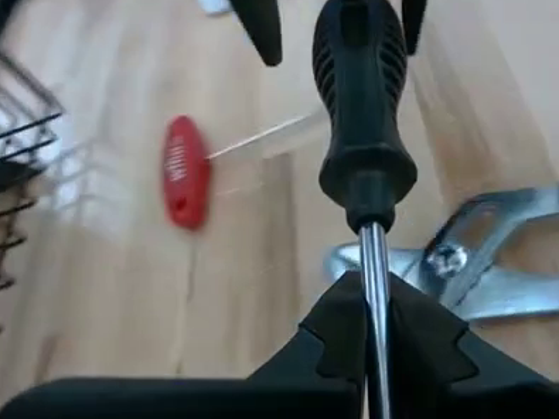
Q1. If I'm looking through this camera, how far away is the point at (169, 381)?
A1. The depth of the point at (169, 381) is 1.5 in.

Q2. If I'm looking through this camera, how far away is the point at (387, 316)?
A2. The depth of the point at (387, 316) is 3.2 in.

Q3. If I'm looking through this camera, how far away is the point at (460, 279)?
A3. The depth of the point at (460, 279) is 6.2 in.

